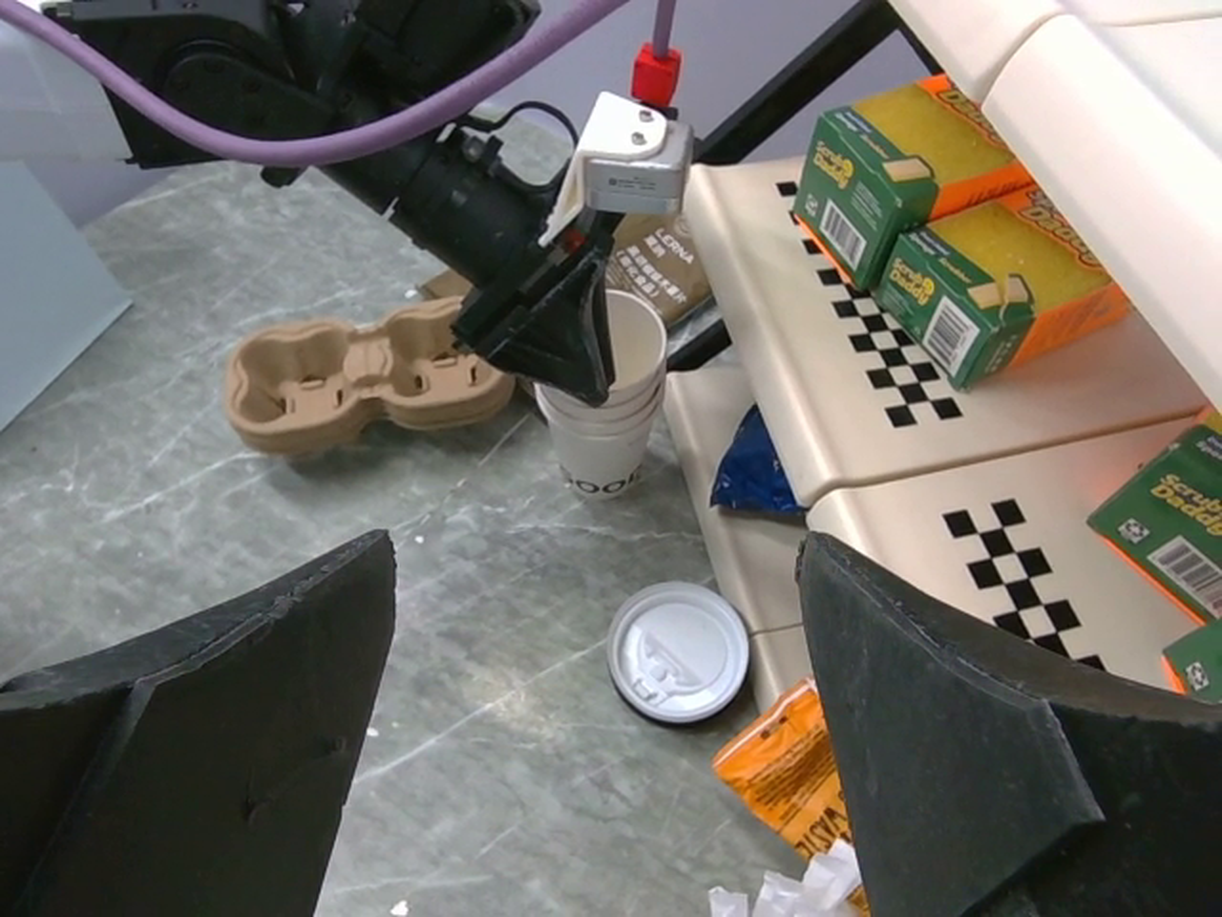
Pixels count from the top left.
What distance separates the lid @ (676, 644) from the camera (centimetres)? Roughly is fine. 50 centimetres
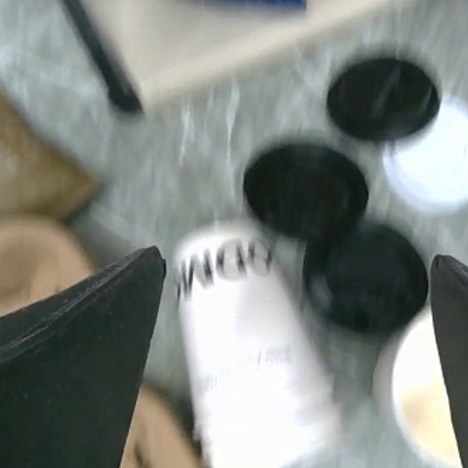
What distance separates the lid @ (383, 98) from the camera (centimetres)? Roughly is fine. 43 centimetres
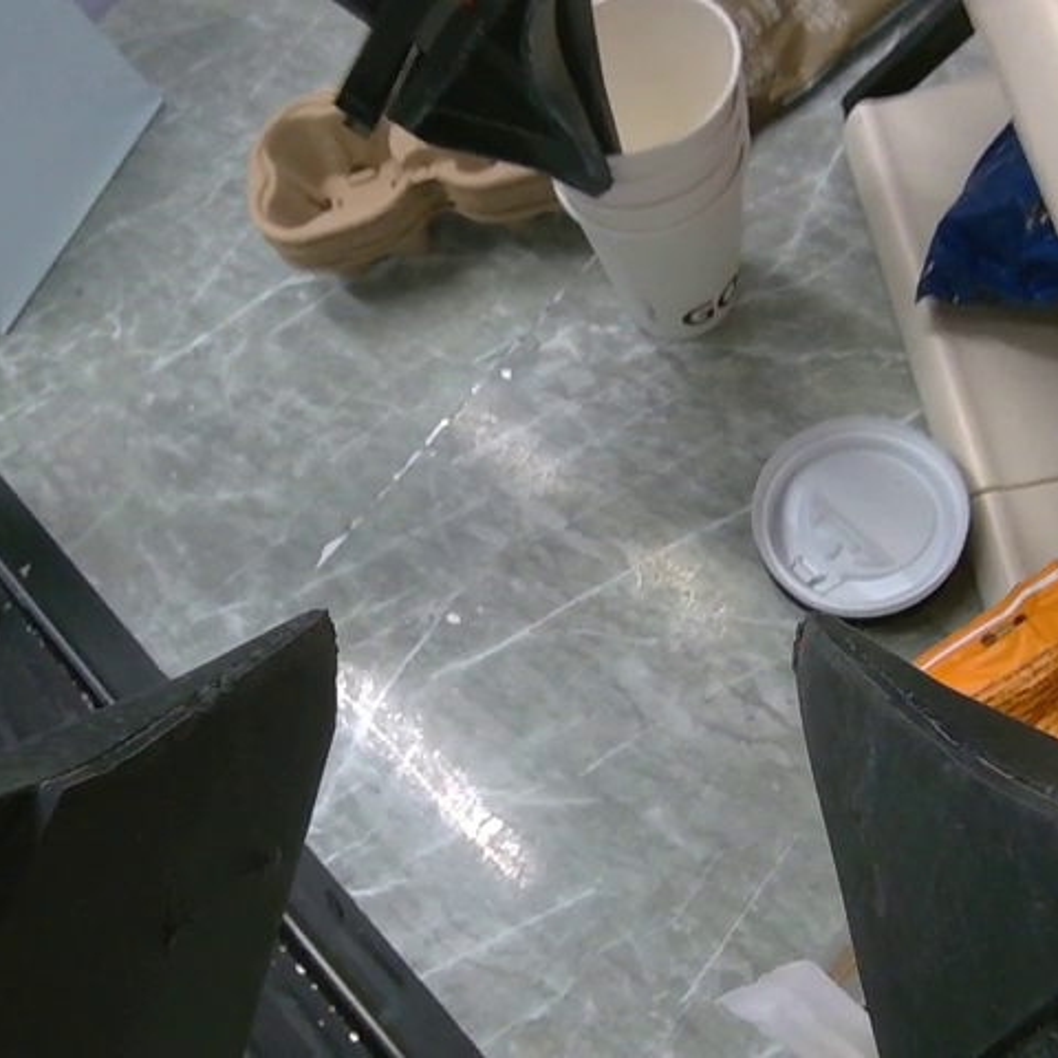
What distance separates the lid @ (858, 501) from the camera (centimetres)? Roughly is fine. 39 centimetres
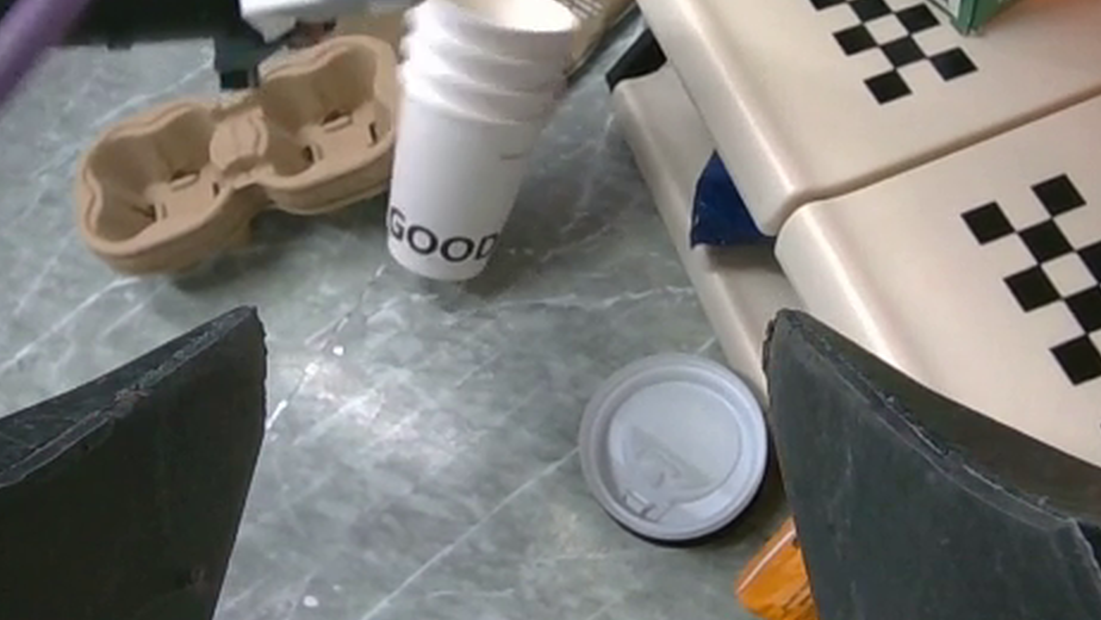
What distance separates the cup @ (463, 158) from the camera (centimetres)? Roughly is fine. 47 centimetres
